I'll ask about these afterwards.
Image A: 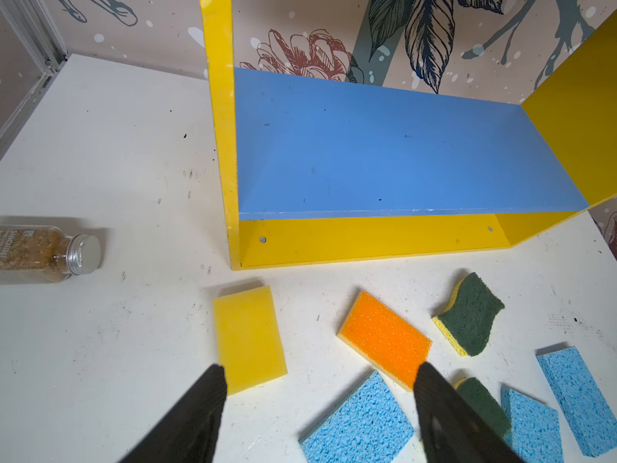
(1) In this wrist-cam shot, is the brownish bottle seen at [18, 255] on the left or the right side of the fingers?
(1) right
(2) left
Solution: 2
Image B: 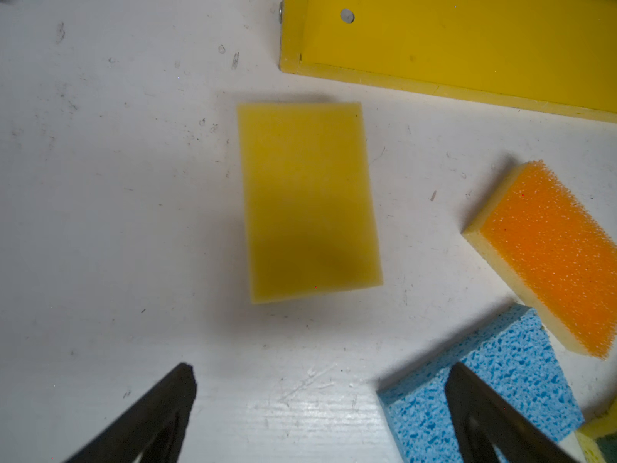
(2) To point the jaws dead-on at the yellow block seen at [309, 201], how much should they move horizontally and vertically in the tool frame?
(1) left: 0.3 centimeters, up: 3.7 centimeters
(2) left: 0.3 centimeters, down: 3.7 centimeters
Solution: 1
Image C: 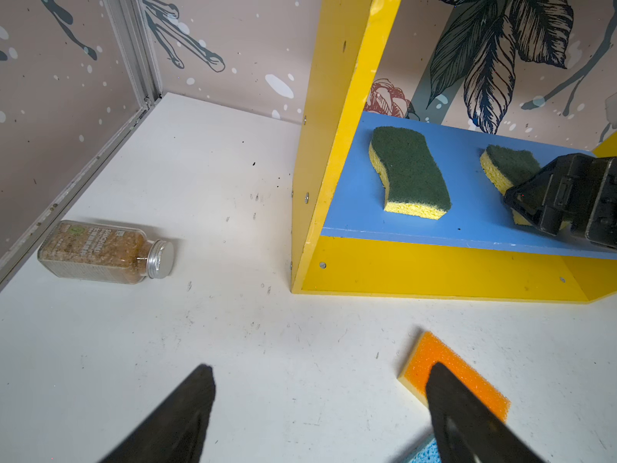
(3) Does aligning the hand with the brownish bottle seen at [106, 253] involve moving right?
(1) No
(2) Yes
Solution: 1
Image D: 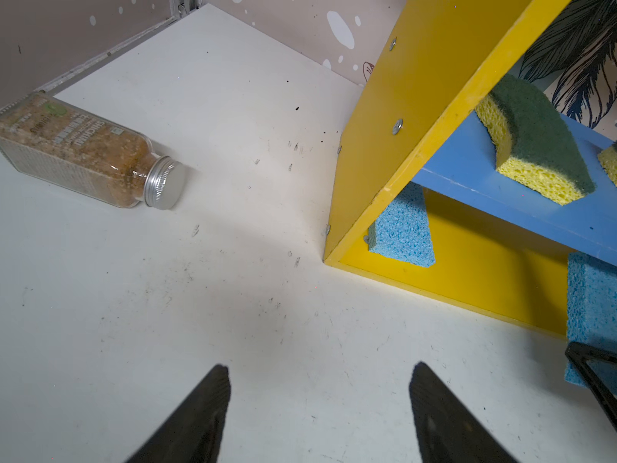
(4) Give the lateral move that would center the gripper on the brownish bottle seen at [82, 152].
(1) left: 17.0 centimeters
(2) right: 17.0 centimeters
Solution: 1
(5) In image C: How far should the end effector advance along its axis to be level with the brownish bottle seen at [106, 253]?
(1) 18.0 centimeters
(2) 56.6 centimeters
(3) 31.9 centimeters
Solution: 1
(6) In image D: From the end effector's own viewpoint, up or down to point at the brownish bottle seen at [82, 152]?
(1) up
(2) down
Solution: 1
